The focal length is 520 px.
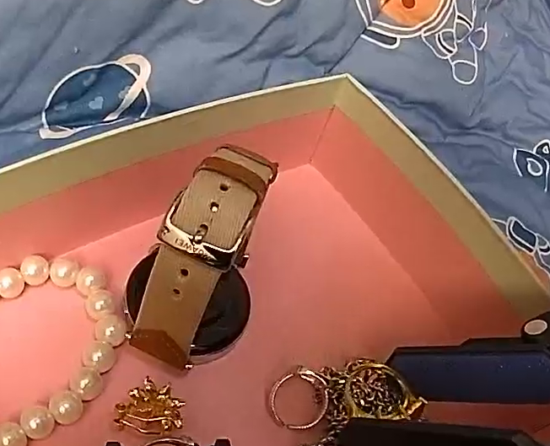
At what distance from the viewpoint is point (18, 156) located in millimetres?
184

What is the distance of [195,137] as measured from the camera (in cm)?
16.6

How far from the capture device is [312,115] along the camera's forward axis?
0.656 feet

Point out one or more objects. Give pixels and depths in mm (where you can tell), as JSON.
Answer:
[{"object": "blue blanket", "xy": [88, 34], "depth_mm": 187}, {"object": "quilt", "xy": [4, 8], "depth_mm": 167}, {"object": "pearl bracelet", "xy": [38, 362]}, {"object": "small gold charm", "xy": [149, 411], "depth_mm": 133}, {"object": "pink-lined box", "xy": [417, 152], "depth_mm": 180}]

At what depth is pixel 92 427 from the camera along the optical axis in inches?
5.19

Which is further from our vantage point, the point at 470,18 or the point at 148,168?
the point at 470,18

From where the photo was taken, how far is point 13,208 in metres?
0.13

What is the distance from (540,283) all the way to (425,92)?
0.14 metres

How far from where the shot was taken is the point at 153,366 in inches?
5.88

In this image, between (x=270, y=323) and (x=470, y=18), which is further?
(x=470, y=18)

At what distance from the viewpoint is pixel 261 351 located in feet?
0.54

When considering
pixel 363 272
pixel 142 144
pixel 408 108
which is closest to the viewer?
pixel 142 144

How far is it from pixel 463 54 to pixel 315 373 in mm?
205

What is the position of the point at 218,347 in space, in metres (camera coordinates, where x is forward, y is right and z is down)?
(0.154, -0.017, 0.038)

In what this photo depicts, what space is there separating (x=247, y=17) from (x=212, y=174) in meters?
0.11

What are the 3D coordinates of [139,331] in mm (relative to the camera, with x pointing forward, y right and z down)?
(139, -38, 30)

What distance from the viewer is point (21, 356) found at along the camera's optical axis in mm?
138

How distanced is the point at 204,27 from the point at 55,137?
0.08m
